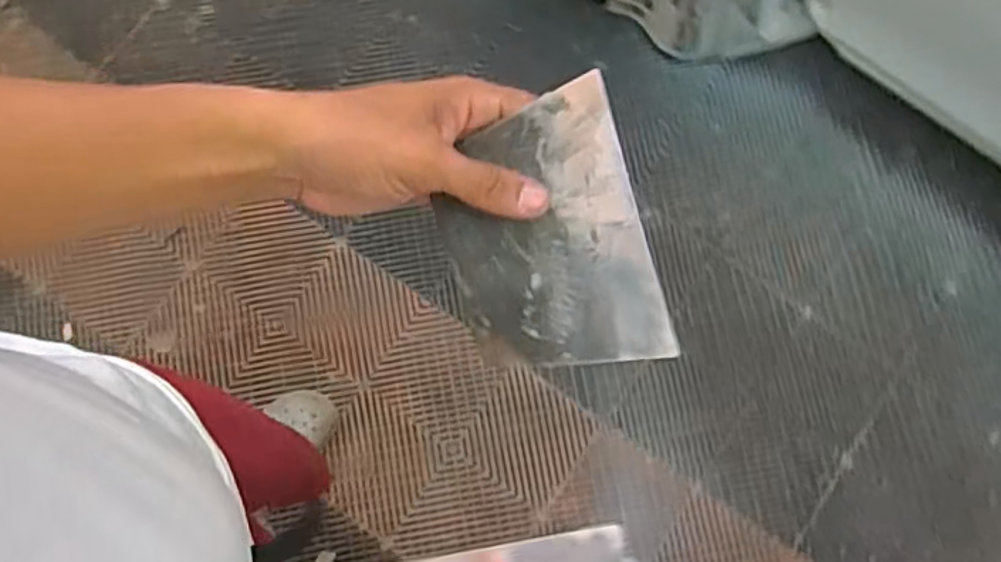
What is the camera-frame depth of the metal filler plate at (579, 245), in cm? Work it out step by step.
Opposite edges: (587, 70), (668, 359)
True size parallel to the image plane: about 15.2 cm
Size in pixels = sqrt((668 - 587)^2 + (359 - 70)^2) = 300 px
Focal length: about 790 px
Depth = focal length * true size / size in pixels = 790 * 15.2 / 300 = 40.0 cm
